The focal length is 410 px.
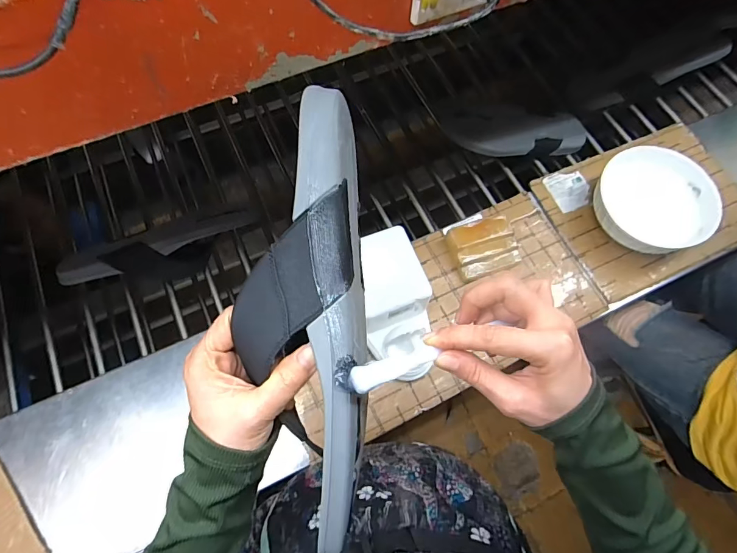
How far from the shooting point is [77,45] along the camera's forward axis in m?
0.224

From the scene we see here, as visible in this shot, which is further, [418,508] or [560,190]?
[560,190]

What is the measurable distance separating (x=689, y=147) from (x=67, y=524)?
114.5cm

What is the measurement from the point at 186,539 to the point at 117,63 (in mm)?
298

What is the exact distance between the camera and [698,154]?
74.6cm

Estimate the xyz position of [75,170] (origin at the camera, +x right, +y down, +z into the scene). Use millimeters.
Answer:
(-742, -267, 1034)

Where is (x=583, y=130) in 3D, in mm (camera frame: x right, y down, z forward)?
(420, -287, 799)

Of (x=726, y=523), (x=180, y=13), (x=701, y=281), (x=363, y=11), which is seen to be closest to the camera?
(x=180, y=13)

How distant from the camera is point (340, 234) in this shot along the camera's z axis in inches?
10.11

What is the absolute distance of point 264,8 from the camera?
0.256 meters

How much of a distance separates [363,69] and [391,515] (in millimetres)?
1045

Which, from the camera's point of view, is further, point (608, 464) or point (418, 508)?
point (418, 508)

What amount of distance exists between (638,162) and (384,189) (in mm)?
664

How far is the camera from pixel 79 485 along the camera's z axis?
54.1 centimetres

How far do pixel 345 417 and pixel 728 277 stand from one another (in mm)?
938

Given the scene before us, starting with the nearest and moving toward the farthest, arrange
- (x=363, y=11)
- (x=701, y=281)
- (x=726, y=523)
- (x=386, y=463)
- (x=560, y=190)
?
1. (x=363, y=11)
2. (x=386, y=463)
3. (x=560, y=190)
4. (x=701, y=281)
5. (x=726, y=523)

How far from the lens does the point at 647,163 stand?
0.646 meters

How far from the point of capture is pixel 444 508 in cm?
38.1

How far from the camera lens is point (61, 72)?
0.764 feet

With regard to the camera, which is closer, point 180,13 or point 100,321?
point 180,13

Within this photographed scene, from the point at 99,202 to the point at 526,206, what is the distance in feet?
3.539

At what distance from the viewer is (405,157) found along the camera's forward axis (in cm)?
122.3

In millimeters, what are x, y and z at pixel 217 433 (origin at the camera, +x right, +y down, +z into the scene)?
(-91, 95, 247)
